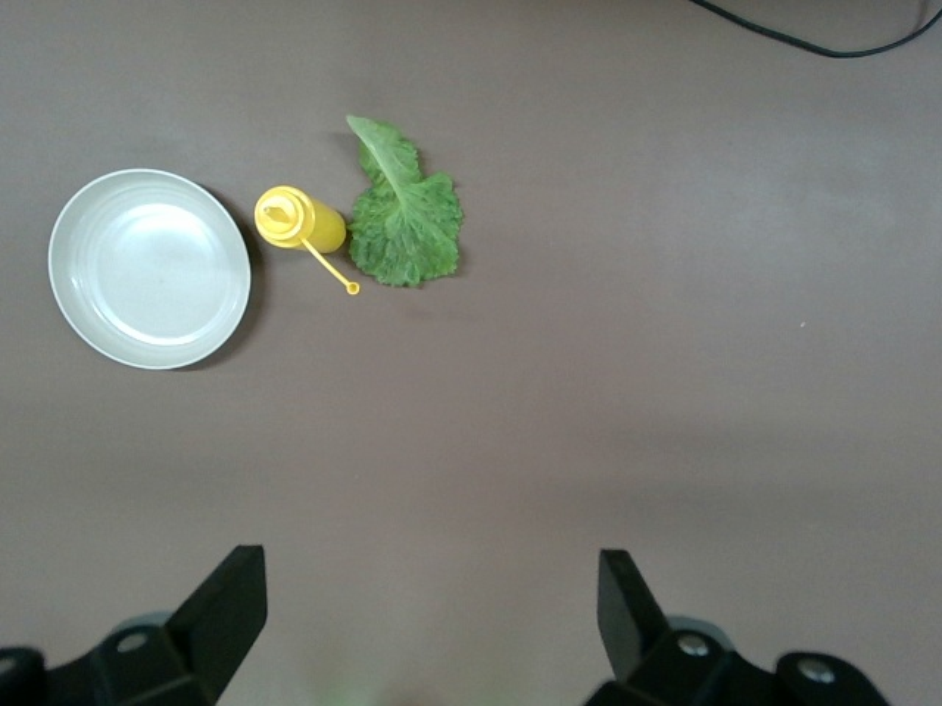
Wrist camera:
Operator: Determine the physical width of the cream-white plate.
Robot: 19.8 centimetres.
